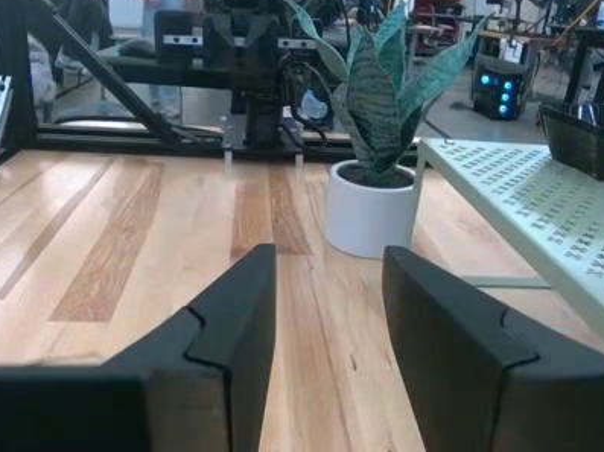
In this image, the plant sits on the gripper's right.
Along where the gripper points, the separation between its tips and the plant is 34 centimetres.
